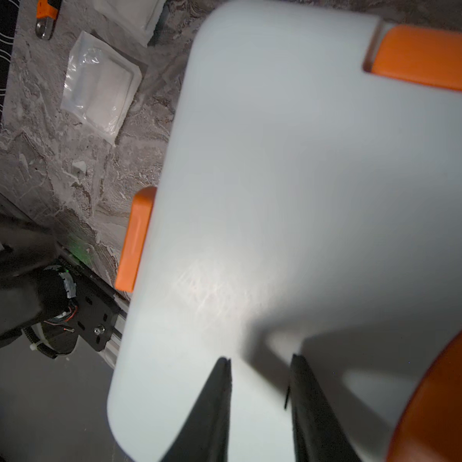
Where does the orange latch at 143,203 sit, left or right, with respect to the gripper? Answer in a sentence.
With the gripper as reference, the orange latch at 143,203 sits to the left.
Teleop check — nudging the hand 1 inch forward, would it still be short of the orange latch at 143,203?
Yes
